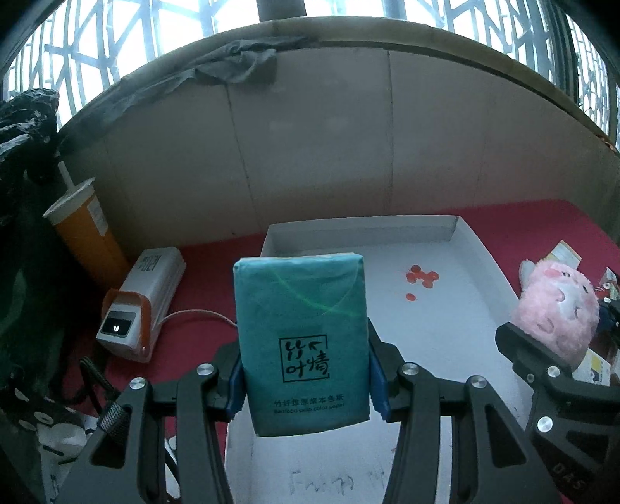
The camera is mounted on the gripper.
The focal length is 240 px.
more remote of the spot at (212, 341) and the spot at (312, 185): The spot at (312, 185)
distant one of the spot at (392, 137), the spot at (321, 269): The spot at (392, 137)
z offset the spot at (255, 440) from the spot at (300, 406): 6.6 centimeters
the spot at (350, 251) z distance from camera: 29.9 centimeters
